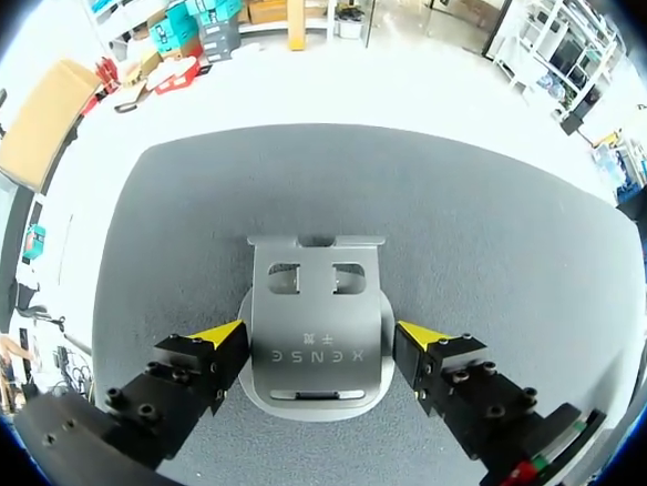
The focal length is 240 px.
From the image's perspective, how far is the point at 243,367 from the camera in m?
0.104

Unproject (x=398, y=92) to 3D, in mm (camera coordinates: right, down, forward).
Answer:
(478, -954, 1212)

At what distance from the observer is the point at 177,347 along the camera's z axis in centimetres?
6.3

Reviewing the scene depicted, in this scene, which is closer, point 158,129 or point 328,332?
point 328,332

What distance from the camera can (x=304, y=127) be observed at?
0.151 meters

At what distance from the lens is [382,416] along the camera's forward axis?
98 mm

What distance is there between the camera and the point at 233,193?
13.4cm

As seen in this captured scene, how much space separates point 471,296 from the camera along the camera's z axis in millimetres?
119

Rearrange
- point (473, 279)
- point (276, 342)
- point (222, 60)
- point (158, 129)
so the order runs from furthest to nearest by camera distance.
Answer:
1. point (222, 60)
2. point (158, 129)
3. point (473, 279)
4. point (276, 342)

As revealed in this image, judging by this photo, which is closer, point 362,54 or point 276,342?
point 276,342

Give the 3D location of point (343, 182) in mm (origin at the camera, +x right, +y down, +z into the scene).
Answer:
(12, -37, 138)

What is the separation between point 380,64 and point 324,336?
1.871 m

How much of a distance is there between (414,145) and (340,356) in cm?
14.5

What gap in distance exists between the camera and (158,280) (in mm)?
117

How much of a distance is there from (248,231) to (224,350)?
6.9 centimetres

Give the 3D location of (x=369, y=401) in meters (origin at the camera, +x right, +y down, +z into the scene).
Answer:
(0.021, 0.071, 0.086)

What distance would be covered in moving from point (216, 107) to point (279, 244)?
1462mm

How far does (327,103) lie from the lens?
3.743ft

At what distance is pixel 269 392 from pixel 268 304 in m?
0.041

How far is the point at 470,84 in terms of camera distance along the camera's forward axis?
4.469 feet

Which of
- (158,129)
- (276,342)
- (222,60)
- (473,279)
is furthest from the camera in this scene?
(222,60)

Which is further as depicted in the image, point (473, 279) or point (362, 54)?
point (362, 54)

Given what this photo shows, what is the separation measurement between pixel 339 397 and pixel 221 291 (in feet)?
0.267
